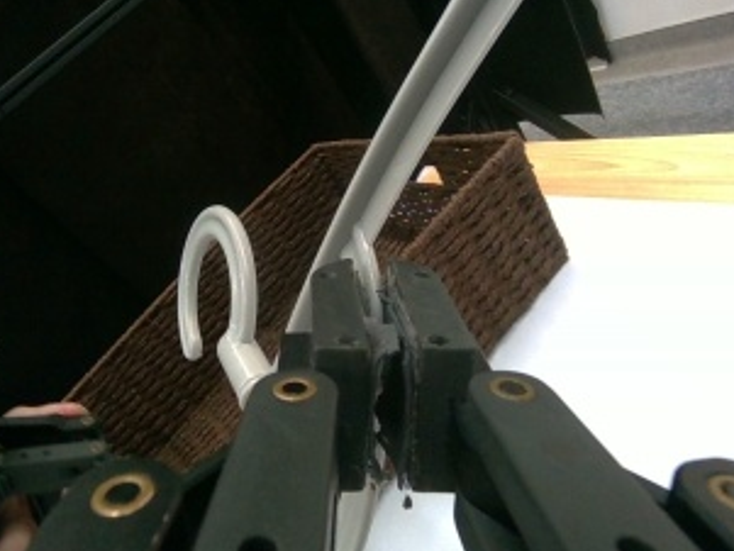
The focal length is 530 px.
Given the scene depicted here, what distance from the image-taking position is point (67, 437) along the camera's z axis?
9.60 inches

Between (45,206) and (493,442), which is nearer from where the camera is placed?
(493,442)

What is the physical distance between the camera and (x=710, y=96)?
5.012ft

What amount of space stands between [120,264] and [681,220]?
43.60 inches

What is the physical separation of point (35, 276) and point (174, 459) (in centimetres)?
81.7

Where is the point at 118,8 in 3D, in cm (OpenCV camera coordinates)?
(-51.7, -55.6, 105.9)

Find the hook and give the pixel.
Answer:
(242, 279)

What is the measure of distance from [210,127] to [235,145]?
0.243ft

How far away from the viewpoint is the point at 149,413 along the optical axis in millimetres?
500

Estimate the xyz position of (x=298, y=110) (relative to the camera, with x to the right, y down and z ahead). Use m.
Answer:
(-0.183, -0.439, 1.402)

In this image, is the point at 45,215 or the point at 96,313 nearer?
the point at 45,215

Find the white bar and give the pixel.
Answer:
[386,176]

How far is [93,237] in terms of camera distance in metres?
1.123

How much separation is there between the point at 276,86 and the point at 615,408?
123.4 cm

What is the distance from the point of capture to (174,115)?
1188mm

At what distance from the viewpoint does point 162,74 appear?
1.157 metres

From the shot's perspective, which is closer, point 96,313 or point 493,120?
point 96,313

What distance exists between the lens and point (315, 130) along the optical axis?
1.446m

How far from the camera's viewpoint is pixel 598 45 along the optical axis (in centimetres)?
194.4
